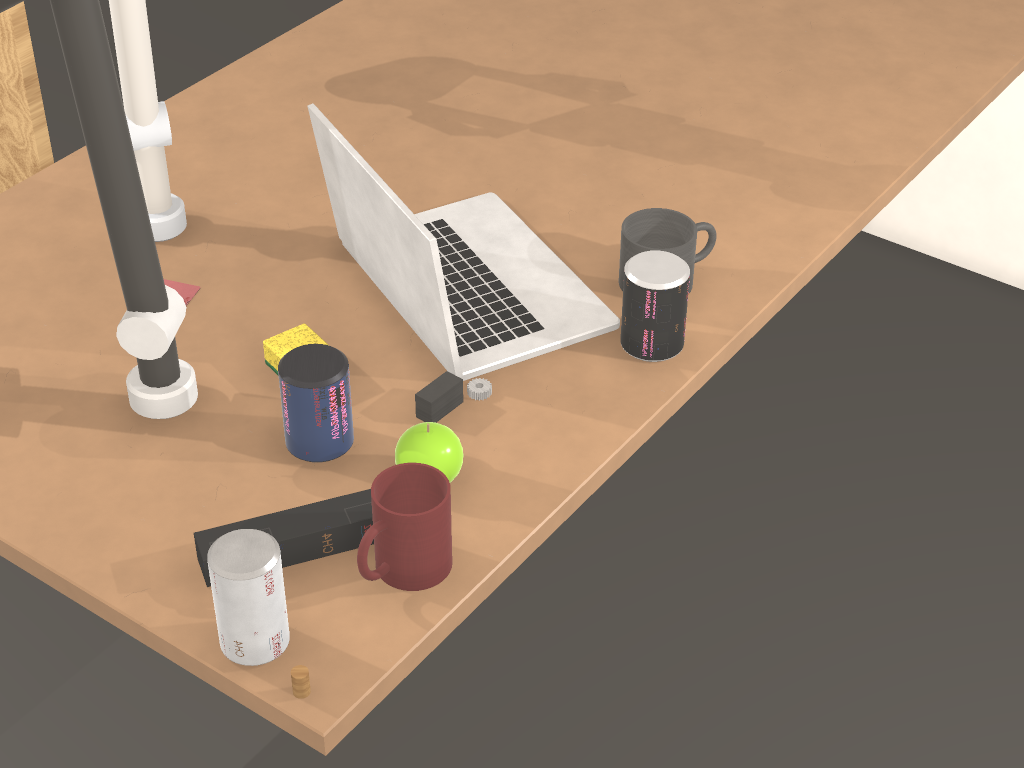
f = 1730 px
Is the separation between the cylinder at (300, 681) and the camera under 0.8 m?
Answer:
no
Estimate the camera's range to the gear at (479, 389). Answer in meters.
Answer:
1.93
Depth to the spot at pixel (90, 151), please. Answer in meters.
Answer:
1.71
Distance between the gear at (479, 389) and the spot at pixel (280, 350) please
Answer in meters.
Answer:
0.23
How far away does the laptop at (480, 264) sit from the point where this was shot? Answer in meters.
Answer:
2.12
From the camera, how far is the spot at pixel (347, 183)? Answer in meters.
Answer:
2.02
